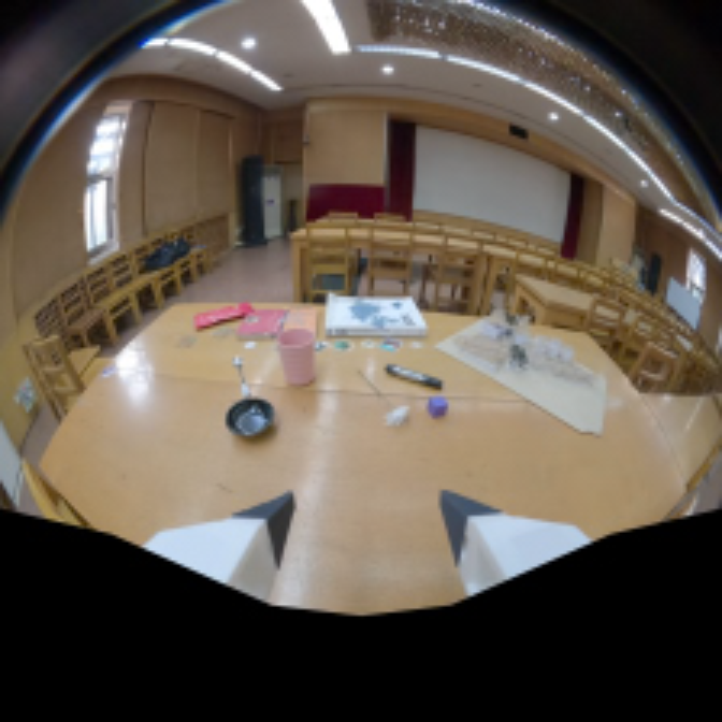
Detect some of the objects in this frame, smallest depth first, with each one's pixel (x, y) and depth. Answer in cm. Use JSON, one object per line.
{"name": "purple cube", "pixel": [436, 407], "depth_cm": 51.9}
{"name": "pink cup", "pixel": [298, 346], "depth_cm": 53.4}
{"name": "red packet", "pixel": [236, 311], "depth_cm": 88.1}
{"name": "wooden chair", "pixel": [391, 249], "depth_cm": 245.2}
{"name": "wooden chair", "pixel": [327, 256], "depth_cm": 260.0}
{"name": "wooden chair", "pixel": [456, 272], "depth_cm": 264.3}
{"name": "black bag", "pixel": [165, 256], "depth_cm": 277.6}
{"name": "black bag", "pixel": [182, 249], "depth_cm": 311.1}

